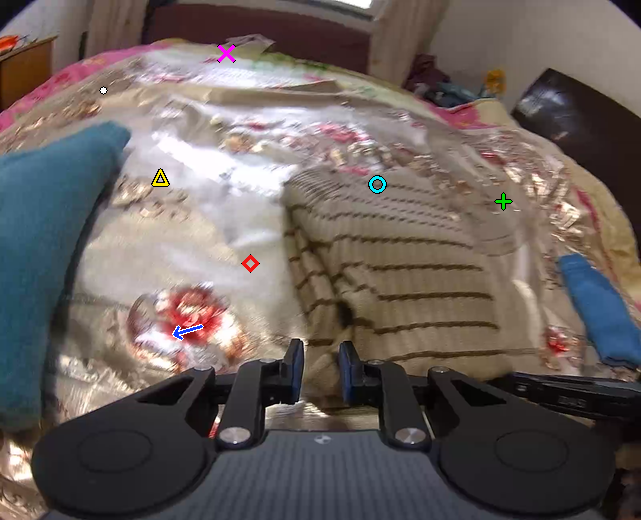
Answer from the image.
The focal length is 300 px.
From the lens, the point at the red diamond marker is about 24.9 centimetres away.
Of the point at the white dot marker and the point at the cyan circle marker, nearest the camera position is the point at the cyan circle marker.
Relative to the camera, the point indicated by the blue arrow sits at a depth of 18.1 centimetres.
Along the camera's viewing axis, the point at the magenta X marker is 88.2 centimetres out.
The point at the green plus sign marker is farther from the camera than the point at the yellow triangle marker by 29.0 centimetres.
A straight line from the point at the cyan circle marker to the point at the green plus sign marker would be 41.8 centimetres long.
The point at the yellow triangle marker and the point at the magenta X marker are 101.2 centimetres apart.
